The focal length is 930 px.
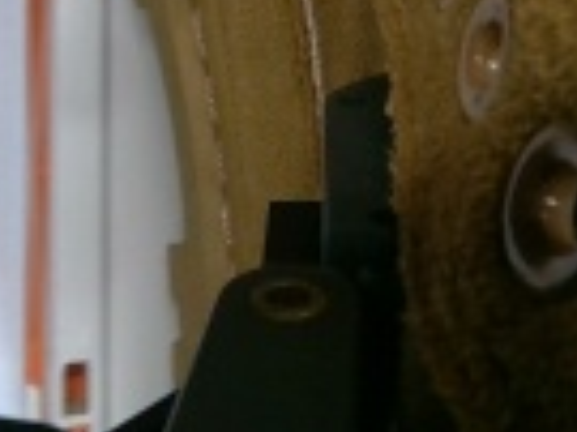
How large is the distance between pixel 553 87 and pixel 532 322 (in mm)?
17

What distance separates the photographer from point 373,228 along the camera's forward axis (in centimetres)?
9.0

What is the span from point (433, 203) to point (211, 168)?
0.07 m

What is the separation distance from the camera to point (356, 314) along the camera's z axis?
3.08 inches

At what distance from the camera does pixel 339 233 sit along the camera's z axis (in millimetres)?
91

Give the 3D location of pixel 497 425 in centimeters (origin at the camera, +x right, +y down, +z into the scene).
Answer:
(1.5, 1.5, 6.7)

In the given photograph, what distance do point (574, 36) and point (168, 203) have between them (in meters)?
0.12

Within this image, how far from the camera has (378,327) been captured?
8.4 cm

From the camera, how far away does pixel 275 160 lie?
12.5cm

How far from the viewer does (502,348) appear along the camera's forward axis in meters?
0.07

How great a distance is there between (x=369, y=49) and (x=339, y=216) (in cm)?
2.1

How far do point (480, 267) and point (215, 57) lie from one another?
0.246ft

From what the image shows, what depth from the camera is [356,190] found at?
0.302ft

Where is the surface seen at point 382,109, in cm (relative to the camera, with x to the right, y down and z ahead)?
(1.0, -1.1, 9.3)

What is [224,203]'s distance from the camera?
14.1cm

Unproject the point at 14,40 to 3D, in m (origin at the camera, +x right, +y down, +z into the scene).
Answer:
(-0.098, -0.063, 0.335)

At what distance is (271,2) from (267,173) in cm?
2.3

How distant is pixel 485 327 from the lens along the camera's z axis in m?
0.07
